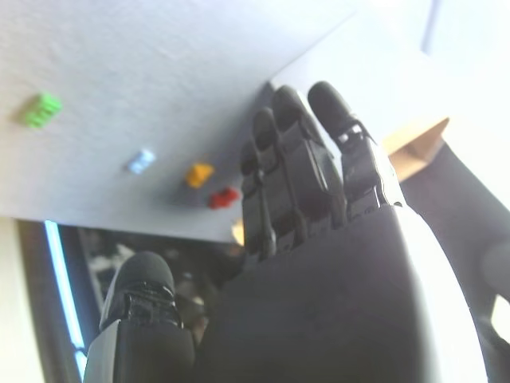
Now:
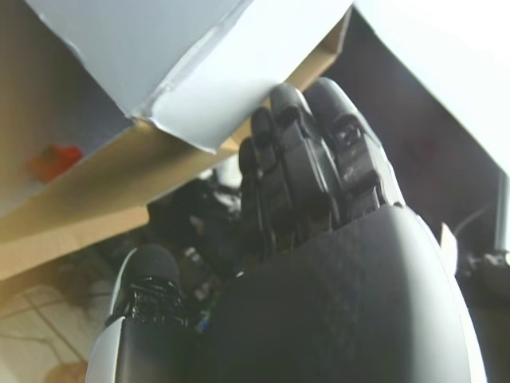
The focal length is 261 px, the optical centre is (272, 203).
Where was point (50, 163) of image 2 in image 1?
[222, 197]
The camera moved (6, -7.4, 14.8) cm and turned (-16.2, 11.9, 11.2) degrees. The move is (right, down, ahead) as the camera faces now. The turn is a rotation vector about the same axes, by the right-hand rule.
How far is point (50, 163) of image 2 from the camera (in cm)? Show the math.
In image 1: (222, 197)
Lens distortion: small
Corrected for the turn = (222, 197) rotated by (16.2, -11.9, -11.2) degrees = (151, 135)
Disparity in x = 151 - 50 = 101 px
Pixels from centre = 151 - 272 = -121 px
Depth = (focal length × move right - pixels from centre × move ahead) / disparity = (261 × 6 - (-121) × 14.8) / 101 = (1566 - (-1790.8)) / 101 = 3356.8 / 101 = 33.2 cm
